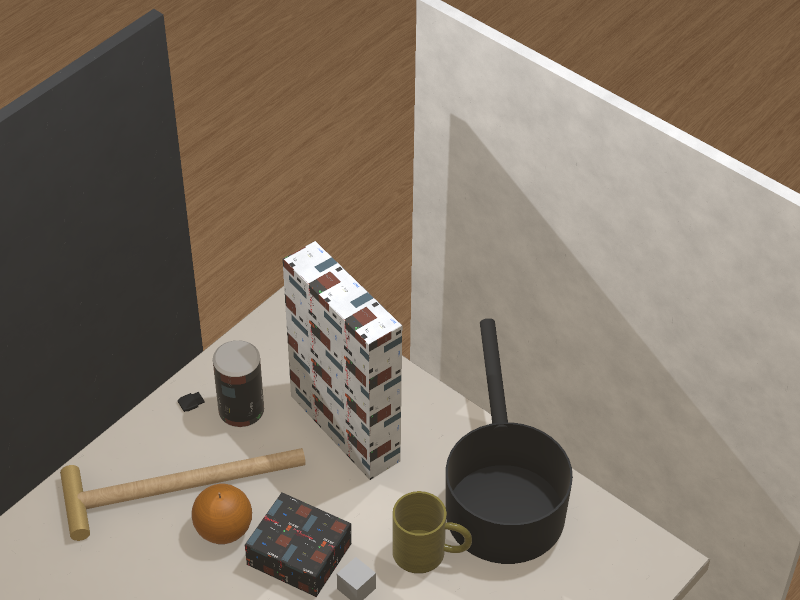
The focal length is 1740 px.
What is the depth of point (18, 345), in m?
2.629
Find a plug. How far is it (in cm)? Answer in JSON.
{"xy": [190, 401], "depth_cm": 251.2}
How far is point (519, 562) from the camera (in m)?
2.339
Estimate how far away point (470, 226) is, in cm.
282.2
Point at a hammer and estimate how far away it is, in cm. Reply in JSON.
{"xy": [161, 485], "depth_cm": 239.3}
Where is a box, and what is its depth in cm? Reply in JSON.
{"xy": [298, 544], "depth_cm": 229.9}
